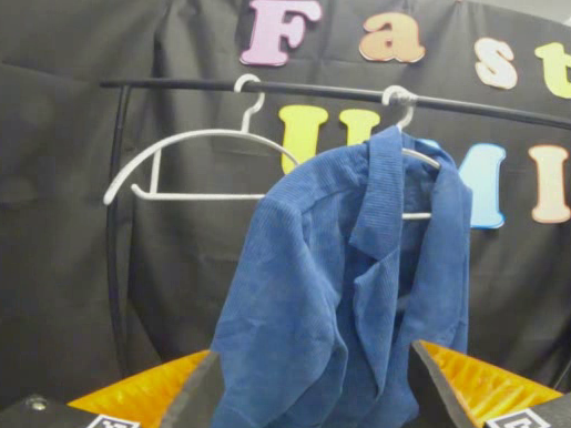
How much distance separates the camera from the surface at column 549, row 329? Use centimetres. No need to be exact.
Approximately 102 centimetres.
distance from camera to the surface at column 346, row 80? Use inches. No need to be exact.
It's about 45 inches away.
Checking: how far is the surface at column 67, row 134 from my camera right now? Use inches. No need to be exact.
Depth: 35 inches.
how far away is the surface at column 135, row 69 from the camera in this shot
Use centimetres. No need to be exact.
I'd estimate 112 centimetres.
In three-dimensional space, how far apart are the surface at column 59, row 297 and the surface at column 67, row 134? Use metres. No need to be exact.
Looks like 0.55 metres.
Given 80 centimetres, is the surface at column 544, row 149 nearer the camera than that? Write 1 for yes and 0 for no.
0
